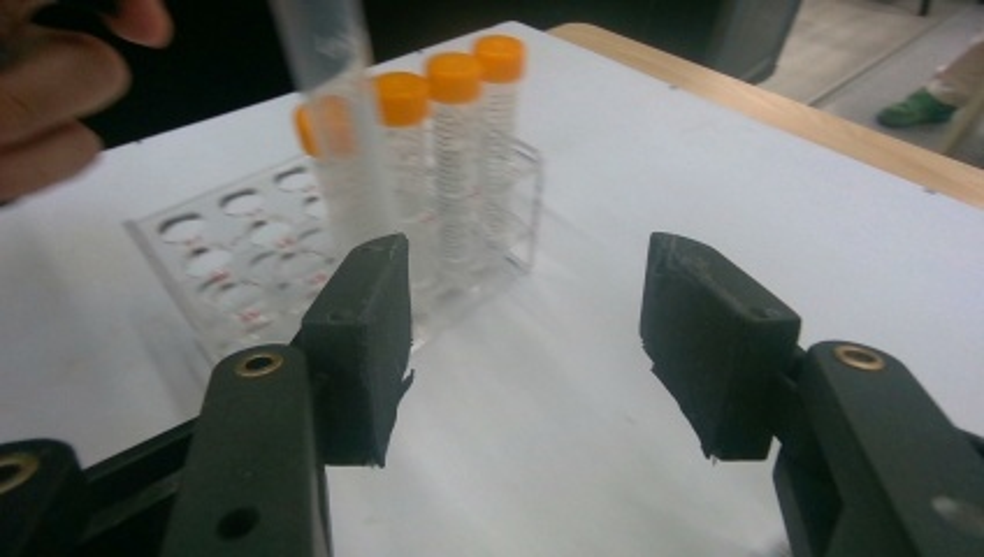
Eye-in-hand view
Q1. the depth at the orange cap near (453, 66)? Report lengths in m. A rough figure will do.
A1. Looks like 0.18 m.

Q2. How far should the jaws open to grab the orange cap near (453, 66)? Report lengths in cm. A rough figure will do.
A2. roughly 2 cm

